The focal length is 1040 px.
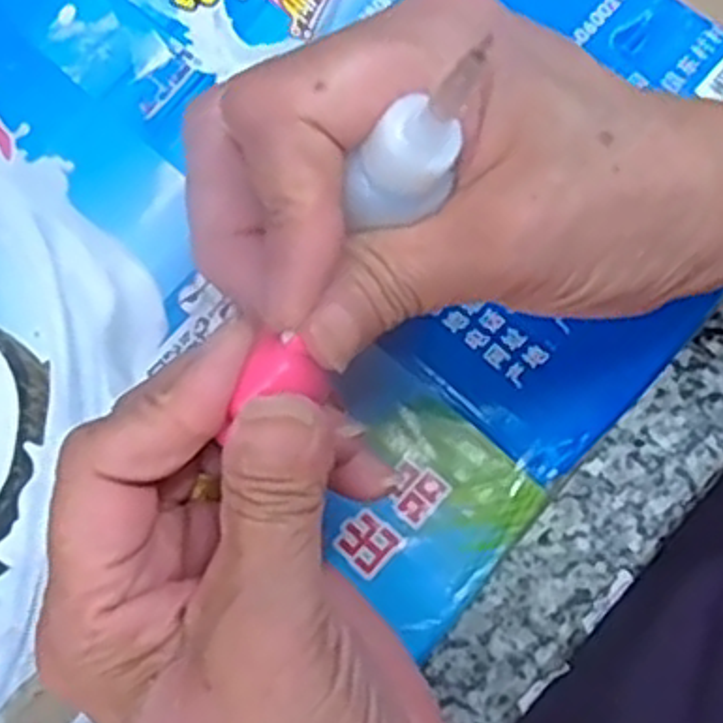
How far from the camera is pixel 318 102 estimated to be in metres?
0.192

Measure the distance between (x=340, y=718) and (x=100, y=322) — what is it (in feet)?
0.468

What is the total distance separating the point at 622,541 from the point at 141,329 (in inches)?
5.86

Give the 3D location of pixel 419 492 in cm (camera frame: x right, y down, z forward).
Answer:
(1.6, 3.6, 29.1)

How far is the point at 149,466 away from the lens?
212mm

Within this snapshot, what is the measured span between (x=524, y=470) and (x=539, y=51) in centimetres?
12.6

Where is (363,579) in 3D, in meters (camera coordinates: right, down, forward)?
(0.000, 0.059, 0.284)

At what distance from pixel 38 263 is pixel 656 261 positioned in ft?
0.573

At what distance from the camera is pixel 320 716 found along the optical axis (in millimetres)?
200

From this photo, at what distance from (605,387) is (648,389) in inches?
0.61

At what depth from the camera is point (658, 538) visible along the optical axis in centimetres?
30.3

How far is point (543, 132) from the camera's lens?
20.1 centimetres

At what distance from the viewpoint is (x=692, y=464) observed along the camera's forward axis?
30.7 centimetres

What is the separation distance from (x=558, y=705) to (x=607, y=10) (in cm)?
21.6

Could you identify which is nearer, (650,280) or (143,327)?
(650,280)

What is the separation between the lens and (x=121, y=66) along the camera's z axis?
1.025 ft

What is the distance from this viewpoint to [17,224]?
0.987 feet

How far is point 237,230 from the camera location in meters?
0.218

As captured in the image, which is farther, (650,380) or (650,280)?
(650,380)

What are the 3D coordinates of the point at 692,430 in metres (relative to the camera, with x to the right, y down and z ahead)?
(0.094, 0.020, 0.309)
